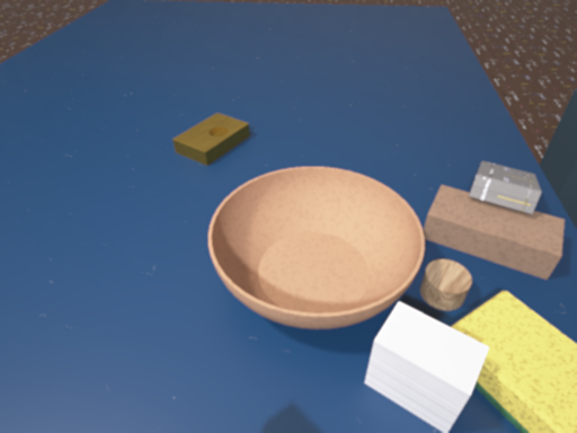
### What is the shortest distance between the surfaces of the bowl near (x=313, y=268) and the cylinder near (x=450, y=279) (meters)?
0.016

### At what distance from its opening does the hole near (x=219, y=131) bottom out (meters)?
0.007

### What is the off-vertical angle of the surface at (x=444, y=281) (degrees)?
90

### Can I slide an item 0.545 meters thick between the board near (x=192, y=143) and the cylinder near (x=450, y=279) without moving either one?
no

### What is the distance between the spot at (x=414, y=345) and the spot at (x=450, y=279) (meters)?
0.097

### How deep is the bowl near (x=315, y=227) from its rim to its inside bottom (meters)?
0.050

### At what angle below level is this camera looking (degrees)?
41

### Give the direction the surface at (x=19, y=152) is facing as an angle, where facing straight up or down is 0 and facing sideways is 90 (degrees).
0

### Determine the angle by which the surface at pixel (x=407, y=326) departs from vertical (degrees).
90

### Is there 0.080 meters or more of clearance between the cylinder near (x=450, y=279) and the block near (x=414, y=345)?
no

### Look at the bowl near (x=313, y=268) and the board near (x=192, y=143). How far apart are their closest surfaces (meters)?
0.122

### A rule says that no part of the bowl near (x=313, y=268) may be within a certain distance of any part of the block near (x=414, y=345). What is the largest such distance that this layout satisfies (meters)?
0.005

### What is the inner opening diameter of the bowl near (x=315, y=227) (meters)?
0.160

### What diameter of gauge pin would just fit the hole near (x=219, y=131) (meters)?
0.024

